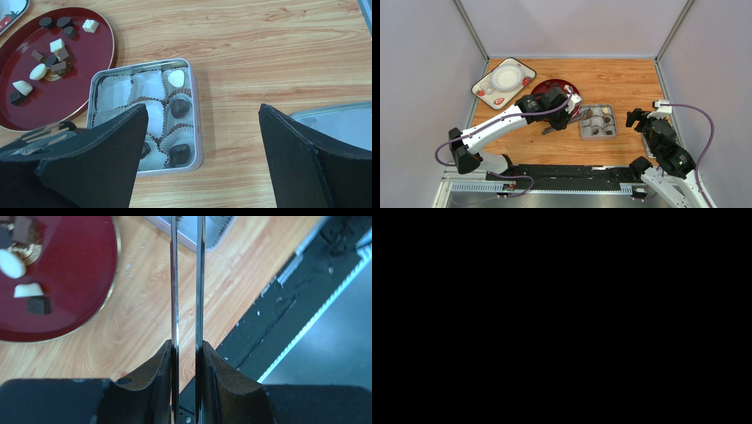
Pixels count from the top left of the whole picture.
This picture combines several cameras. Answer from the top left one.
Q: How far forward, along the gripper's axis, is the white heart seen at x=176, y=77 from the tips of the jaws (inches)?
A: 7.4 inches.
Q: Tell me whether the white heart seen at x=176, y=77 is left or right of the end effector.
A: Left.
